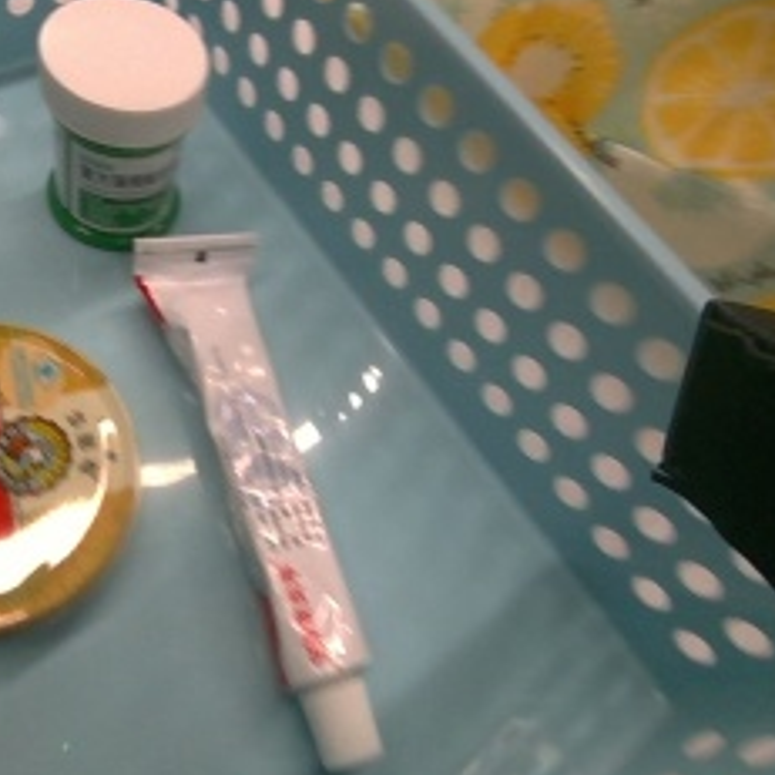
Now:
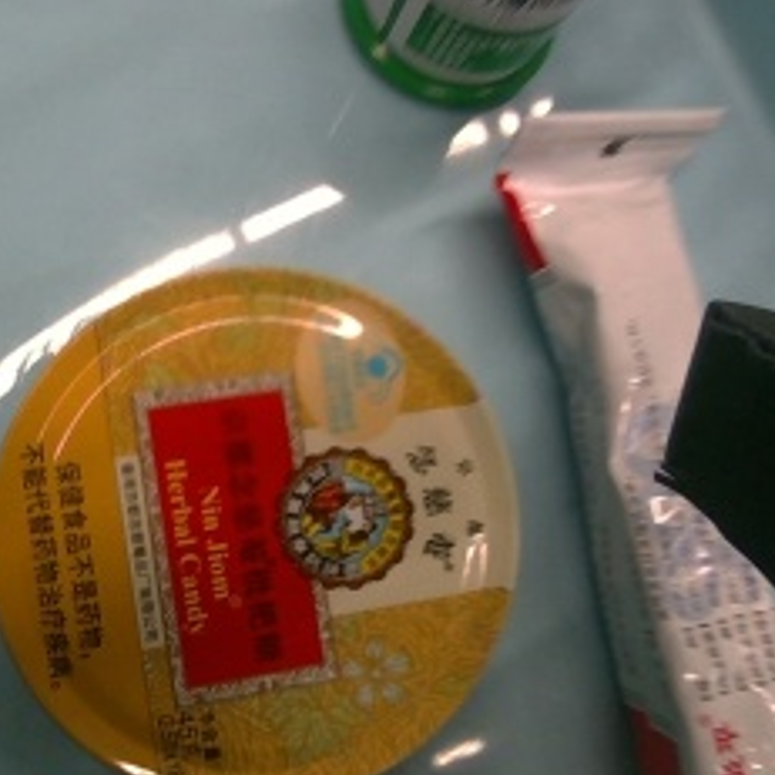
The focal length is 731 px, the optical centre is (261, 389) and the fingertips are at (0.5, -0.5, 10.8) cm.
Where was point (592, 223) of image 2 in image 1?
[191, 296]
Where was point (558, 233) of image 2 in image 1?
[170, 302]
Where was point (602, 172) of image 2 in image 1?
[200, 272]
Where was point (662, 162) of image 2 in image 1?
[239, 266]
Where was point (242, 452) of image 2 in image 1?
out of view
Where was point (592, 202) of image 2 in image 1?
[193, 287]
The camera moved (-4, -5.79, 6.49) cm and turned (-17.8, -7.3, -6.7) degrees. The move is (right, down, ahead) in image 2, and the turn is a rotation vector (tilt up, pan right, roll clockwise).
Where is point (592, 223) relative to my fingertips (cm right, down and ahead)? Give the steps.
In image 1: (191, 296)
Lens distortion: small
With the camera's turn undone = (191, 296) rotated by (17.8, 7.3, 6.7) degrees = (309, 45)
Disparity in x = 309 − 592 = -283 px
Pixels from centre = 309 − 261 = 48 px
Depth = (focal length × move right − pixels from centre × move ahead) / disparity = (731 × (-4) − 48 × 6.49) / (-283) = (-2924 − 311.52) / (-283) = -3235.52 / (-283) = 11.4 cm
Right of the camera = (x − centre x) × depth / focal length = (592 − 261) × 11.4 / 731 = 5.2 cm
Down from the camera = (y − centre y) × depth / focal length = (223 − 389) × 11.4 / 731 = -2.6 cm
Offset = (right, down, depth) − fingertips = (5.2, -2.6, 11.4) − (0.5, -0.5, 10.8) = (4.7, -2.1, 0.6) cm
Between the fingers? no
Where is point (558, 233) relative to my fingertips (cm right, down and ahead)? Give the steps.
In image 1: (170, 302)
Lens distortion: small
With the camera's turn undone = (170, 302) rotated by (17.8, 7.3, 6.7) degrees = (286, 51)
Disparity in x = 286 − 558 = -272 px
Pixels from centre = 286 − 261 = 25 px
Depth = (focal length × move right − pixels from centre × move ahead) / disparity = (731 × (-4) − 25 × 6.49) / (-272) = (-2924 − 162.25) / (-272) = -3086.25 / (-272) = 11.3 cm
Right of the camera = (x − centre x) × depth / focal length = (558 − 261) × 11.3 / 731 = 4.6 cm
Down from the camera = (y − centre y) × depth / focal length = (233 − 389) × 11.3 / 731 = -2.4 cm
Offset = (right, down, depth) − fingertips = (4.6, -2.4, 11.3) − (0.5, -0.5, 10.8) = (4.1, -1.9, 0.5) cm
Between the fingers? maybe
